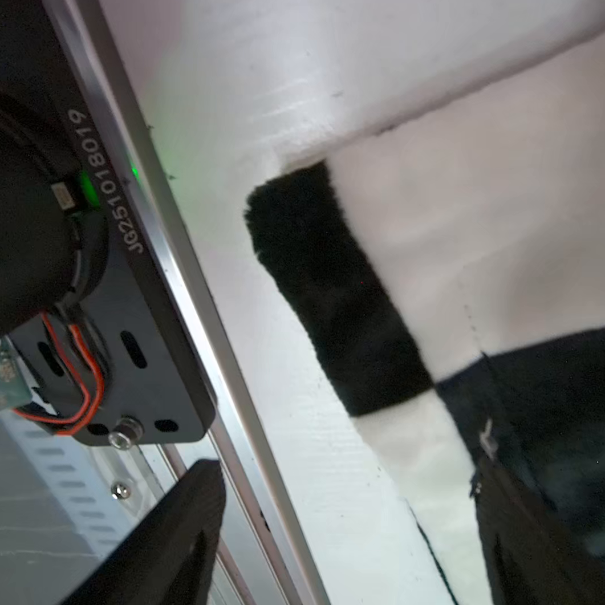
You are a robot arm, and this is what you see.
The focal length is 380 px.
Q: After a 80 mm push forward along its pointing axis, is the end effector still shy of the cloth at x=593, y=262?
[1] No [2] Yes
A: 1
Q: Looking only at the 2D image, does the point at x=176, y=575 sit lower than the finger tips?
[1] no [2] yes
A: 2
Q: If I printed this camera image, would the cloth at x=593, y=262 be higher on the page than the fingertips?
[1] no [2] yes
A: 2
